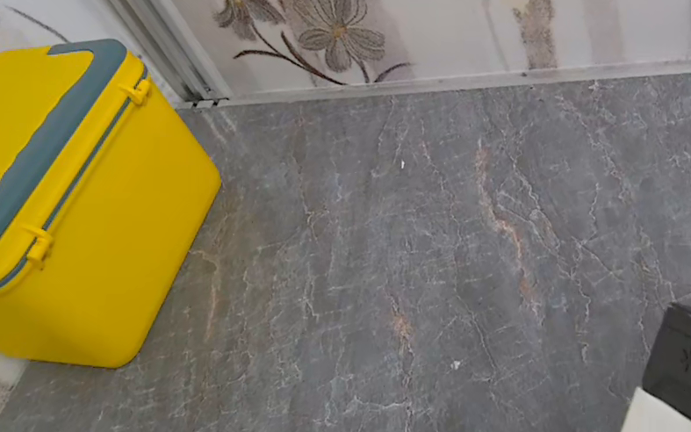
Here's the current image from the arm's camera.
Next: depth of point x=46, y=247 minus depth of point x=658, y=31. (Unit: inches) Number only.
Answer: -2.6
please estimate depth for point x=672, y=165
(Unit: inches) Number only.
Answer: 15.9
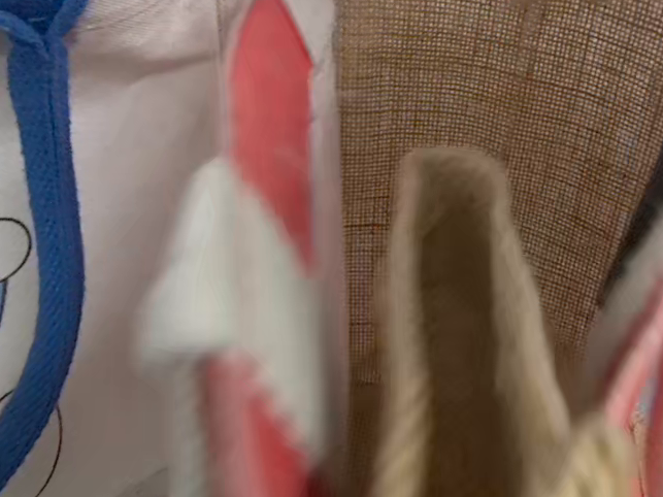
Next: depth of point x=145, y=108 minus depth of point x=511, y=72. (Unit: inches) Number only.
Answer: 2.1
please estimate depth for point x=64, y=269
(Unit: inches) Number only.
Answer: 9.0
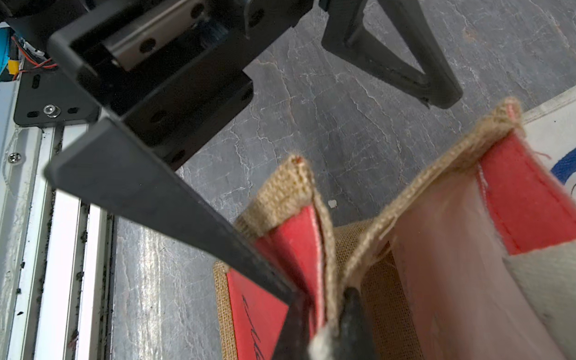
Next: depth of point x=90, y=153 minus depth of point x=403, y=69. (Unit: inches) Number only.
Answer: -2.5
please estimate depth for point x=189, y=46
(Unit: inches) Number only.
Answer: 4.4
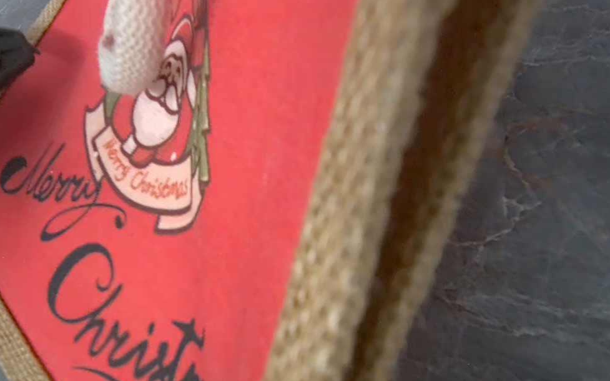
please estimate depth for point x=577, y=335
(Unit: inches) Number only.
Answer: 4.9
